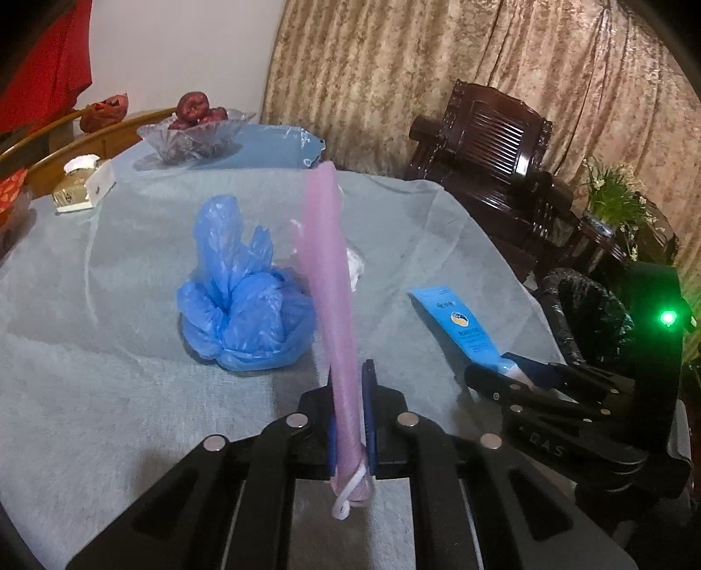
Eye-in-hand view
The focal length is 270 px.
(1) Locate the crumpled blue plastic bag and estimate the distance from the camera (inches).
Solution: (x=246, y=307), 6.2 inches
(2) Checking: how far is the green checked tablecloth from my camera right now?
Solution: Green checked tablecloth not visible.
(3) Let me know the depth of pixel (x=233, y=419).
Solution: 5.4 inches.
